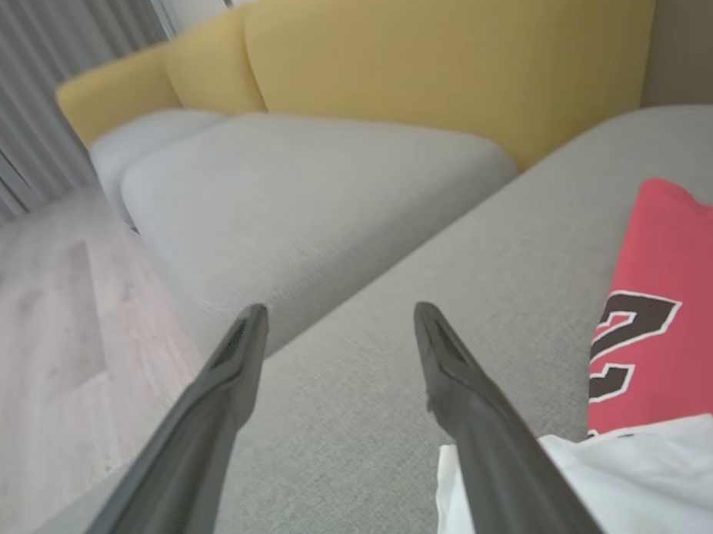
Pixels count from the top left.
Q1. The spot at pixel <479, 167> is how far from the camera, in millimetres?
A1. It's roughly 579 mm from the lens.

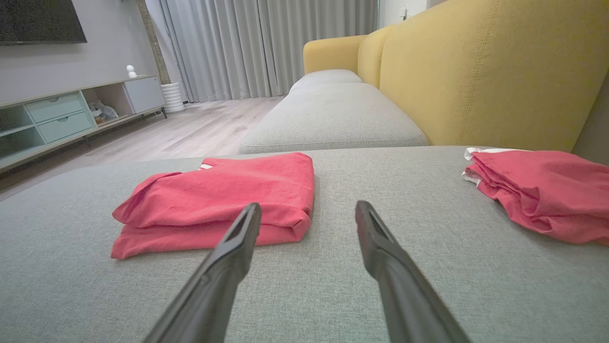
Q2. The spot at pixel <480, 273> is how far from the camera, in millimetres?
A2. It's roughly 195 mm from the lens.

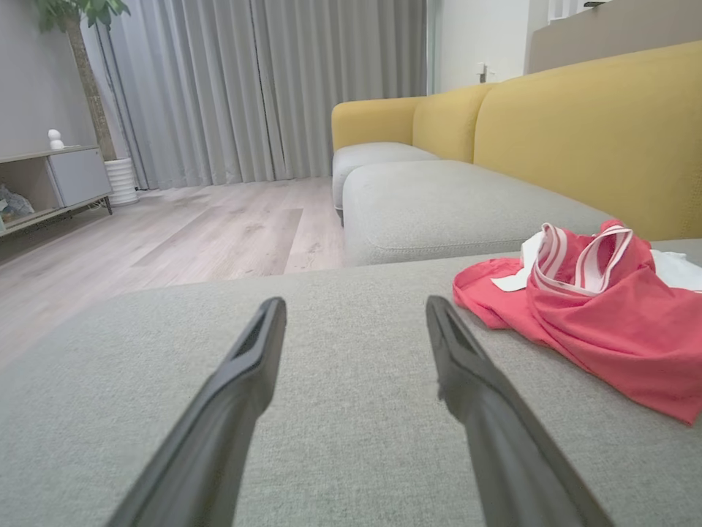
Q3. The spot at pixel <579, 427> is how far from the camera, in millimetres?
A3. It's roughly 208 mm from the lens.

